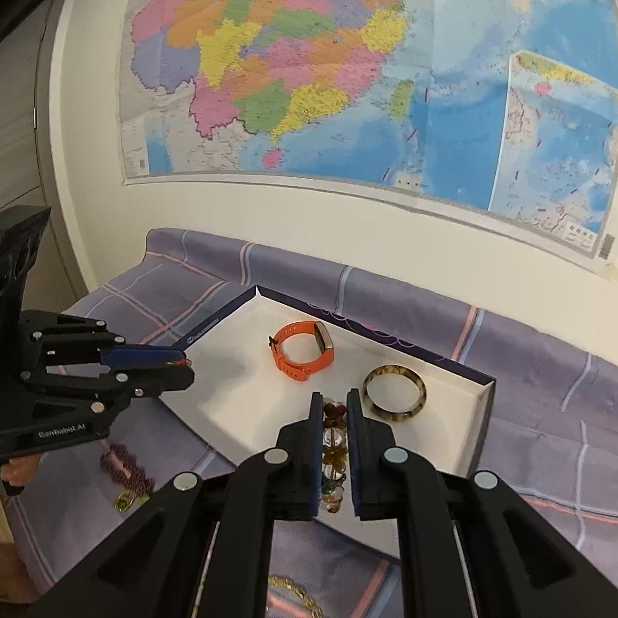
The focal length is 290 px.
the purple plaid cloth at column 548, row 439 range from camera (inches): 9
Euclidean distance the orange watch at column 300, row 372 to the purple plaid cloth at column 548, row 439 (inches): 10
